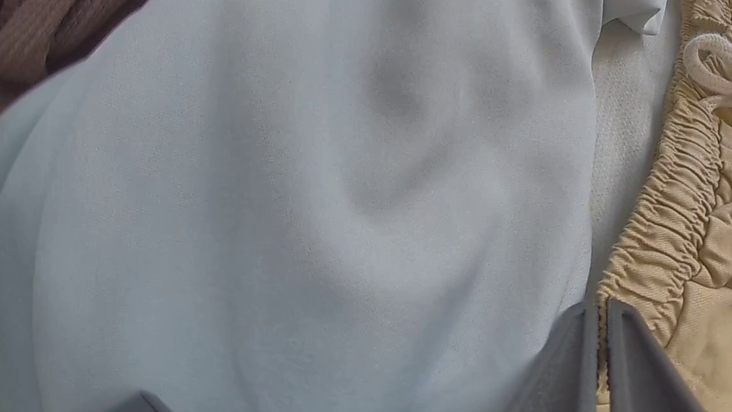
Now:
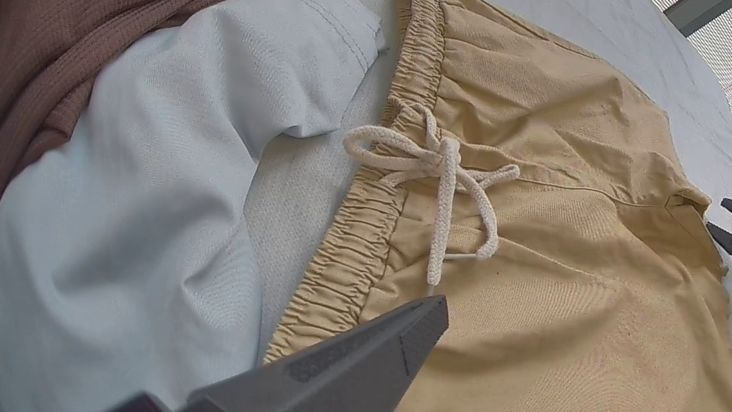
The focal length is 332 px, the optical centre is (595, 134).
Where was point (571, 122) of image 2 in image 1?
out of view
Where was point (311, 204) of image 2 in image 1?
[636, 111]
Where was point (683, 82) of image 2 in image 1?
out of view
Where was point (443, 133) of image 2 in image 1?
out of view
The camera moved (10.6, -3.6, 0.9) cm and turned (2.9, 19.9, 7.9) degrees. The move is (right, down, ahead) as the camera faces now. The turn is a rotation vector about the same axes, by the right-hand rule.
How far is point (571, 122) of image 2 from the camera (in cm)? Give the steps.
Same point in image 1: out of view, so can't triangulate
Depth ≈ 31.7 cm
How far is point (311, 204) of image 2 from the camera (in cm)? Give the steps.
Same point in image 1: (636, 111)
Lens distortion: too large to triangulate
Depth ≈ 13.0 cm
